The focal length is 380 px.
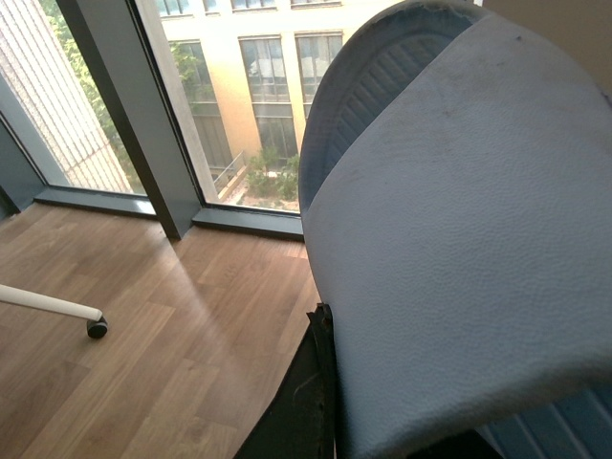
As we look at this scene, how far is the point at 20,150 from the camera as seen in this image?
1.503 meters

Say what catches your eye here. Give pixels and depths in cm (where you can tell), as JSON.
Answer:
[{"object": "large window", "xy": [238, 96]}, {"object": "black caster", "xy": [96, 328], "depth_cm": 95.2}]

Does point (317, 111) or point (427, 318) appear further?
point (317, 111)

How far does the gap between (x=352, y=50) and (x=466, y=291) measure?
0.296 feet

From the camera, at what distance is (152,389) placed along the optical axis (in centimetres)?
83.4

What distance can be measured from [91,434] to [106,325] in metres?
0.279

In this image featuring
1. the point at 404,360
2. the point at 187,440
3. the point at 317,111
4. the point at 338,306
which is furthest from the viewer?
the point at 187,440

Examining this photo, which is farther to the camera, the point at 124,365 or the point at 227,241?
the point at 227,241

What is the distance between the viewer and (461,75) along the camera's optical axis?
0.297 ft

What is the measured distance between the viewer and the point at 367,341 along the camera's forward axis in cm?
7.3

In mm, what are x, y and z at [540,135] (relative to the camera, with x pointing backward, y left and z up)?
(-73, -46, 19)

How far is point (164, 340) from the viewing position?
0.936 m

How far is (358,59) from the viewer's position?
0.398 ft

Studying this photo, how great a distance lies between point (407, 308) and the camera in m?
0.068

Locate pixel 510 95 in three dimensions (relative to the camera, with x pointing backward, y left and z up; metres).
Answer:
(-0.082, -0.044, 0.030)

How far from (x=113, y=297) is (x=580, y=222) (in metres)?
1.188

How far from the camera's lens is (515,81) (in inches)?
3.30

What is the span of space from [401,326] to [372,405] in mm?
15
